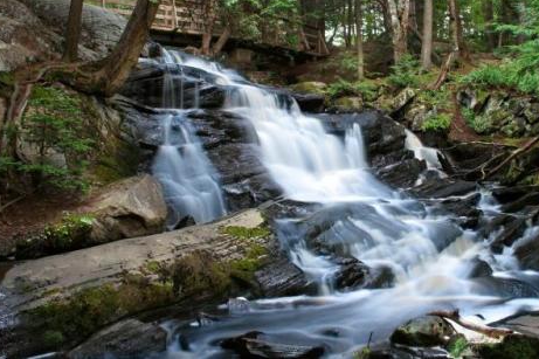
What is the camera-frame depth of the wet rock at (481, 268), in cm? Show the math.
Opposite edges: (470, 271), (493, 271)
Real size across the line of sight ≈ 32.2 cm
Apparent size = 493 - 470 = 23 px
Focal length ≈ 510 px
Distance from the camera = focal length · real size / apparent size = 510 · 32.2 / 23 = 714.0 cm
